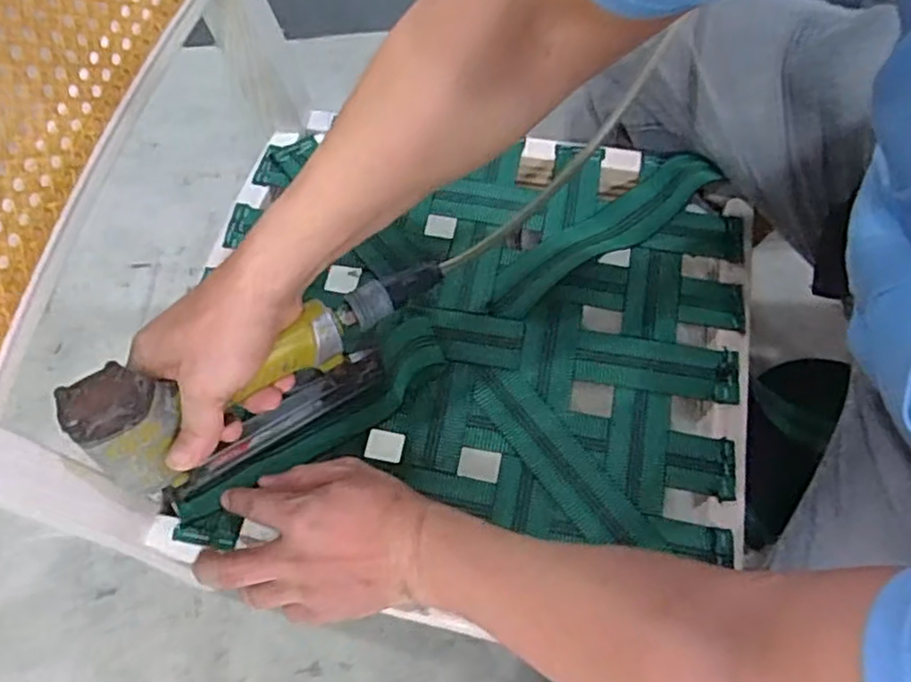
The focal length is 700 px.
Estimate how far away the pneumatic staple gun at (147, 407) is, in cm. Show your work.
Edges: (54, 400), (440, 281)
True span ≈ 28.5 cm
Span in pixels = √((440 − 54)² + (400 − 281)²) = 404 px
Distance = focal length × true span ÷ span in pixels = 700 × 28.5 ÷ 404 = 49.4 cm
